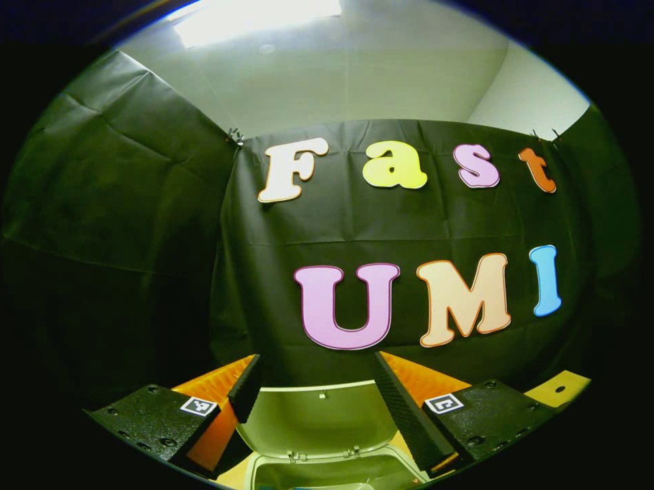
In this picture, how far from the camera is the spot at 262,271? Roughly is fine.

67 cm.

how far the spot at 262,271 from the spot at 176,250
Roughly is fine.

29 cm.

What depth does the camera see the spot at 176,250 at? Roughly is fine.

52 cm.

